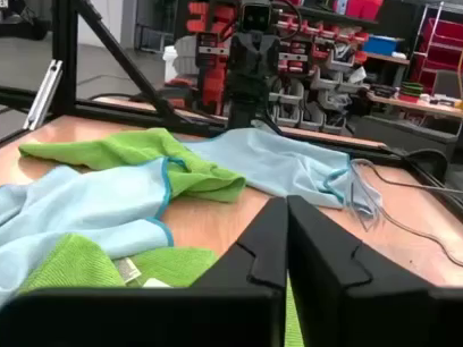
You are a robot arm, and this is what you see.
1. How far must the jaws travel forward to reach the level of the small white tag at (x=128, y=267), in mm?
175
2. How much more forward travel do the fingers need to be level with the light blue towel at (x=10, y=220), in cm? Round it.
20
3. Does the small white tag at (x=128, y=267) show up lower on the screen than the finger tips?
yes
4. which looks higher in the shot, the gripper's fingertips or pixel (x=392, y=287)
the gripper's fingertips
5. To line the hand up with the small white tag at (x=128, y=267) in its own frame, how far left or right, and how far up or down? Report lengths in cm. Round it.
left by 12, down by 16
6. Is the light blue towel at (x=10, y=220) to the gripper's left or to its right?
left
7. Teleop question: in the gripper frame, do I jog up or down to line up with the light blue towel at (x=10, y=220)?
down
